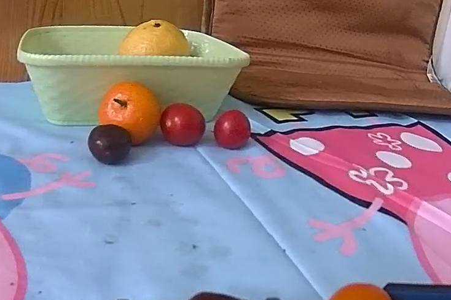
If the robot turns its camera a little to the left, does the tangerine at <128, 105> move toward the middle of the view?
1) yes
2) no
1) yes
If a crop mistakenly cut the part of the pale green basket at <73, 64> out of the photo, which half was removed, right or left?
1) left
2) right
1) left
